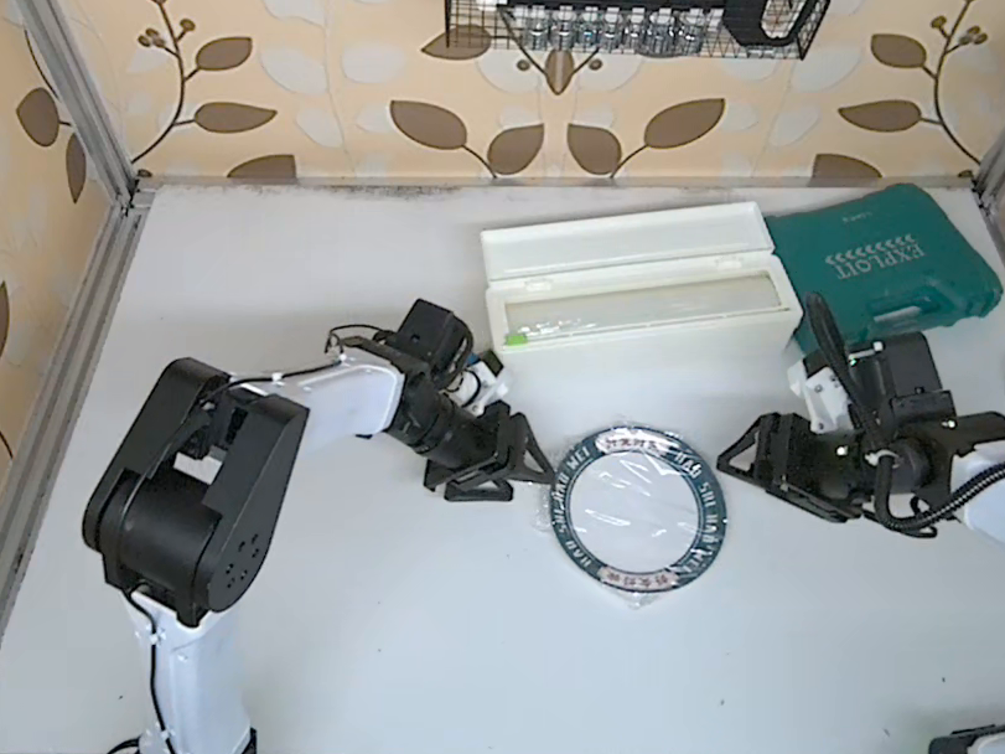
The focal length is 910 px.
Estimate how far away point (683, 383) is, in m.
1.011
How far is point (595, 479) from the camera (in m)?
0.950
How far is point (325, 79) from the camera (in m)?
1.140
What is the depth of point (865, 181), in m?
1.241
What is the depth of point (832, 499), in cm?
78.8
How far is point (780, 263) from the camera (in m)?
1.048
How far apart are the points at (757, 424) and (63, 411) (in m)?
0.761
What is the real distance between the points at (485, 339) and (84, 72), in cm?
61.2
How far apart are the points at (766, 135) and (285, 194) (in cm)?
64.8
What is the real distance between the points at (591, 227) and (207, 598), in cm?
65.9
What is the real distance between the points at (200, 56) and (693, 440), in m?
0.737
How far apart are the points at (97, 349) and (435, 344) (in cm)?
50.4
